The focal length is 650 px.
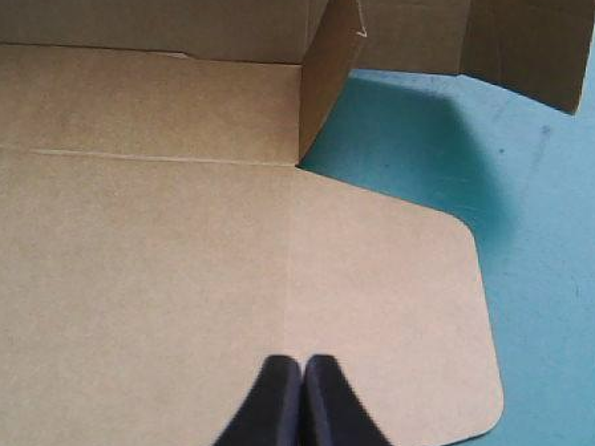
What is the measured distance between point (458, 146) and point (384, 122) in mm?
47

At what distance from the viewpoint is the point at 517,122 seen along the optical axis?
1.360ft

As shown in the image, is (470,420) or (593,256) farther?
(593,256)

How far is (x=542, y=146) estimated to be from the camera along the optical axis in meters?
0.40

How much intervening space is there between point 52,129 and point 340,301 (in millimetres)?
196

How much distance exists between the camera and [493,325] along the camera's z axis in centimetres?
31.5

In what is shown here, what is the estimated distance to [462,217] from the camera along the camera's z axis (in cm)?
36.0

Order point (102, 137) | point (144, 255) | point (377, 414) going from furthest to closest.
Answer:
point (102, 137) > point (144, 255) > point (377, 414)

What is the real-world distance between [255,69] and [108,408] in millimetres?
242

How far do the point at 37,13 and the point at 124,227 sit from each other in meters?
0.17

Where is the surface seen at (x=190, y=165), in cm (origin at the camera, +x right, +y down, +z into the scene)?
(-6.0, -3.2, 36.7)

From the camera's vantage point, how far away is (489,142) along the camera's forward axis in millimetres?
401

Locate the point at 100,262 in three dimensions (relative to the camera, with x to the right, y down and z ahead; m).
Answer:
(-0.096, 0.019, 0.320)

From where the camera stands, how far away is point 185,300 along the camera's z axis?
30.9 cm

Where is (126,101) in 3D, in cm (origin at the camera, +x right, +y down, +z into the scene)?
(-10.3, -7.4, 39.9)

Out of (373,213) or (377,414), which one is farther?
(373,213)

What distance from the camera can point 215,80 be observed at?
418mm

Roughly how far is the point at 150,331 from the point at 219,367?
1.44 inches

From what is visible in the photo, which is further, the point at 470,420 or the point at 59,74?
the point at 59,74

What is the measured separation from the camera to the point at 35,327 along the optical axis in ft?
0.96

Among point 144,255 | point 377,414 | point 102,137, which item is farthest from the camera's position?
point 102,137

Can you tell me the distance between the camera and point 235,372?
0.941 ft

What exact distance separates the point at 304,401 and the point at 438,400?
20.3 cm
